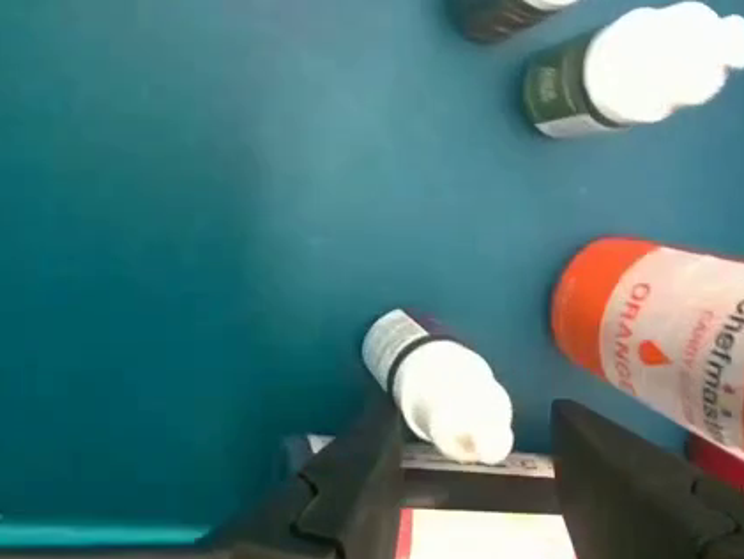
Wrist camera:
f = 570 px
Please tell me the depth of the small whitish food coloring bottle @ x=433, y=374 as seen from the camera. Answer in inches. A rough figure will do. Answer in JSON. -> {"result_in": 4}
